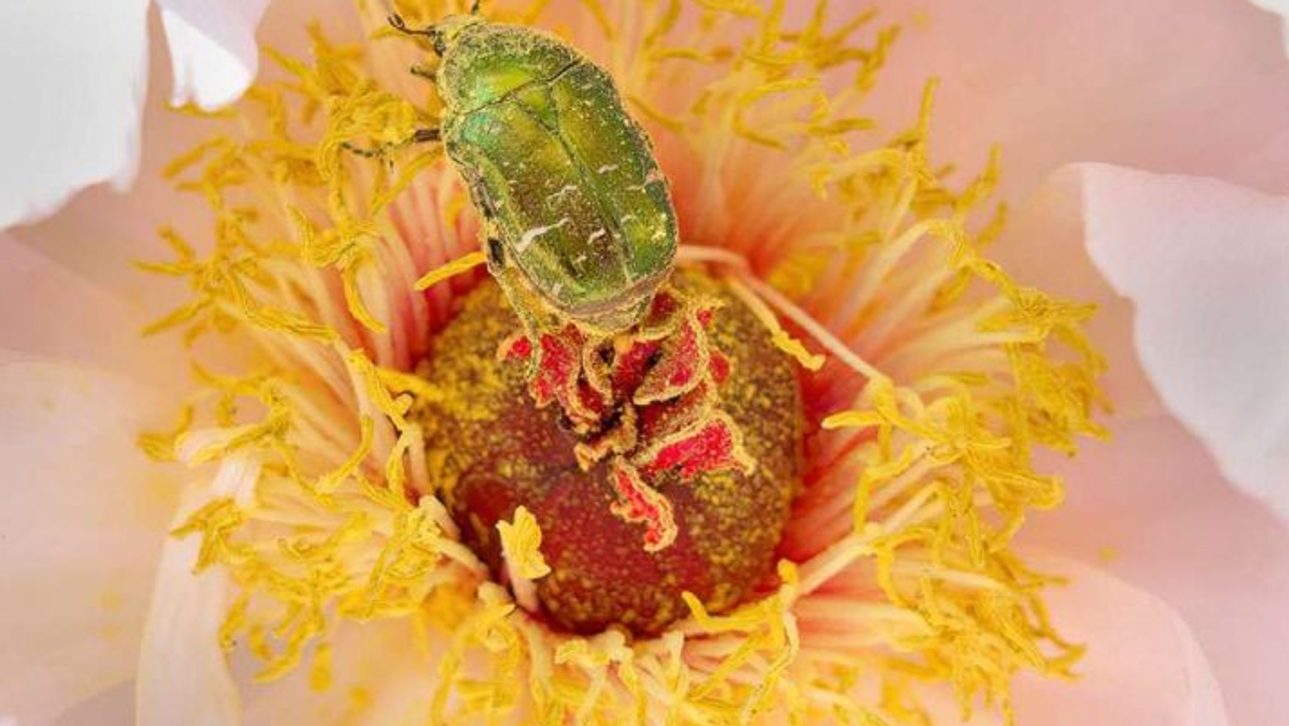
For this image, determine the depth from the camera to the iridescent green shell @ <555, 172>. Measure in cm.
17.1cm
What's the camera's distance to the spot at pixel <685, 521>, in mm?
187mm
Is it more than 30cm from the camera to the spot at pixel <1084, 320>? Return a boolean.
false
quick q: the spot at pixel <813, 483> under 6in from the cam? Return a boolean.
false
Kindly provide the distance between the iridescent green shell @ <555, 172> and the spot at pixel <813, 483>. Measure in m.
0.036m
